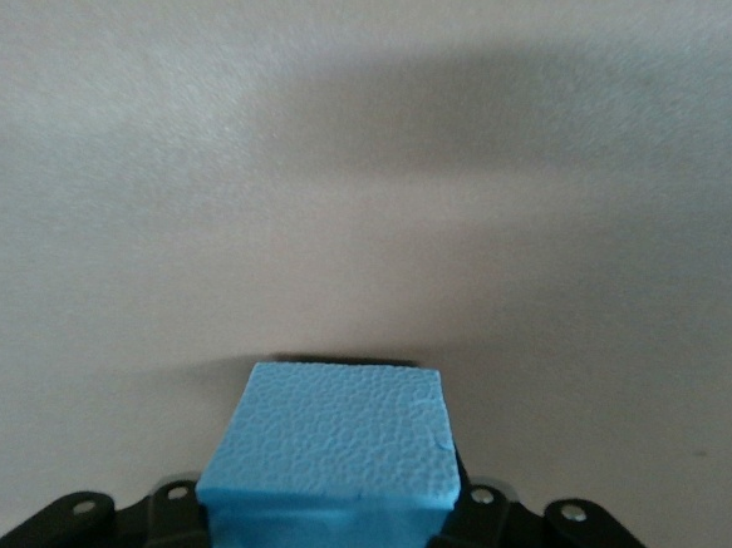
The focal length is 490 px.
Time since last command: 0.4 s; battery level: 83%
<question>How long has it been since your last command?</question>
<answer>It has been 0.4 s since my last command.</answer>
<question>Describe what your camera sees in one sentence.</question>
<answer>A blue foam block with a textured top sits between two black gripper fingers, above a plain greyish surface.</answer>
<question>What distance separates the spot at pixel column 559, row 109 from the camera?</question>
<answer>13.6 centimetres.</answer>
<question>How far does the blue block at column 338, row 435 lie from the point of view of this shot?</question>
<answer>12.1 centimetres.</answer>
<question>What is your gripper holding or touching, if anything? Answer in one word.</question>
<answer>Block</answer>
<question>From where this photo was taken, how far away is the spot at pixel column 14, row 107?</question>
<answer>13.9 centimetres.</answer>
<question>Can you tell if the spot at pixel column 615, row 186 is more than 10 centimetres away from the camera?</question>
<answer>Yes.</answer>
